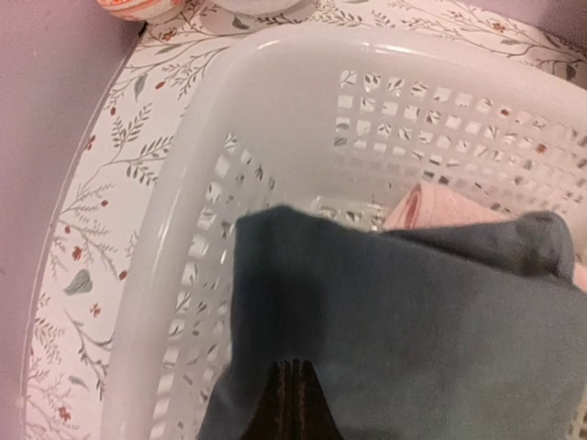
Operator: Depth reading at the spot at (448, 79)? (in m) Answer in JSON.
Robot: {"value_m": 0.108}
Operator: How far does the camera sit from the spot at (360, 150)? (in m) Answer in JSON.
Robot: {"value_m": 0.157}
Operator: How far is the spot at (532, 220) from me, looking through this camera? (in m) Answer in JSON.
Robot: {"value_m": 0.118}
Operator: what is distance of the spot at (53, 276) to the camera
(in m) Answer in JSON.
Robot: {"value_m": 0.207}
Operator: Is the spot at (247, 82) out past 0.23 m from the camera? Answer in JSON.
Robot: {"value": false}
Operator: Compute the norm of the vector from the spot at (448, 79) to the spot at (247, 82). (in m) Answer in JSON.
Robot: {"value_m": 0.082}
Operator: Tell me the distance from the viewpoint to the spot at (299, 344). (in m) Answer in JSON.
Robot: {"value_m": 0.111}
